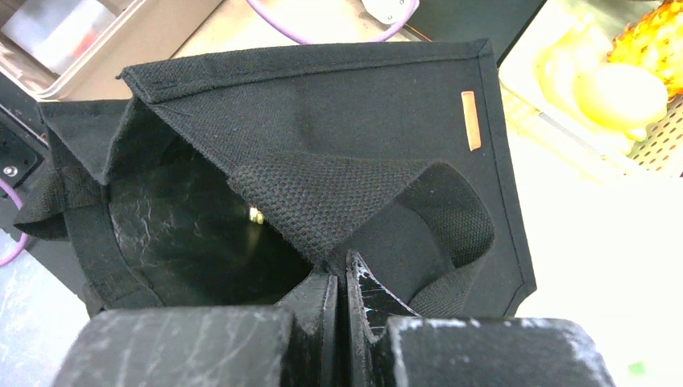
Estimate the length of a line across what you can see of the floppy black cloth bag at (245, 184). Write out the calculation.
True size ≈ 39.9 cm
Edges: (34, 190), (513, 177)
Apparent size = √((513 - 34)² + (190 - 177)²) = 479 px
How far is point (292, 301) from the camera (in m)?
0.09
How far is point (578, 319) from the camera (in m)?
0.41
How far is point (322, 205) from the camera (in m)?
0.12
